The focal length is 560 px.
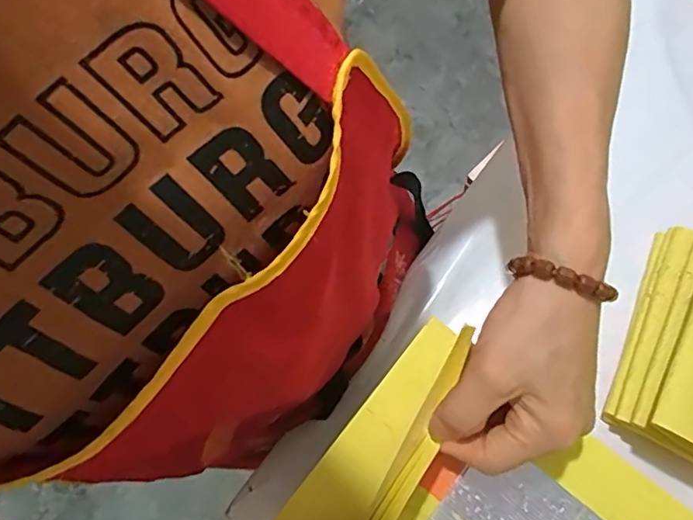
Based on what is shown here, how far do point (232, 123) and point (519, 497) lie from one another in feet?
0.789

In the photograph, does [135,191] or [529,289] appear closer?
[135,191]

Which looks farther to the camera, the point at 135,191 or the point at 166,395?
the point at 166,395

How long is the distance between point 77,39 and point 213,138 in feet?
0.144

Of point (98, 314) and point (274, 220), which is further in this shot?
point (274, 220)

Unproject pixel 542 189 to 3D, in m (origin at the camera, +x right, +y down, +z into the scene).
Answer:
(0.093, -0.033, 0.255)

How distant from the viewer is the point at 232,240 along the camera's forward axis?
0.200 metres

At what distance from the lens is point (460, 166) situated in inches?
57.27

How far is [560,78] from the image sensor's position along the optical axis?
24.5 centimetres

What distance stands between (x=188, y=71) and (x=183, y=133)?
19 millimetres

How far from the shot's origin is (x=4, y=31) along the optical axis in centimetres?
14.0

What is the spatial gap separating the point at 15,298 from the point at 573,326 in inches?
7.92

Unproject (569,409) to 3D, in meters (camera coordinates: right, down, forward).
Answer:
(0.095, 0.063, 0.229)

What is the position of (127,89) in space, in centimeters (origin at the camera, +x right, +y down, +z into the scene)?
(-5.9, -4.7, 16.1)

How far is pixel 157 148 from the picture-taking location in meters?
0.173

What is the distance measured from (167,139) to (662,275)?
38.8cm

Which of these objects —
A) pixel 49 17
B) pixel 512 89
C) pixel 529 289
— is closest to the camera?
pixel 49 17

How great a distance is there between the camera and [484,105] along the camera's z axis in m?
1.501

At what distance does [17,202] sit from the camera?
0.159m

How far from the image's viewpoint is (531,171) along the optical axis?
0.263m

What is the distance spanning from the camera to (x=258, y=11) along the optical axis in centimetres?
16.9

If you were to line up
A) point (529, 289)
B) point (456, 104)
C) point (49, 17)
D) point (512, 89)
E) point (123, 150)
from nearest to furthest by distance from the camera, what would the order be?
point (49, 17), point (123, 150), point (529, 289), point (512, 89), point (456, 104)

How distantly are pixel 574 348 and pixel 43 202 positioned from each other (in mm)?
201
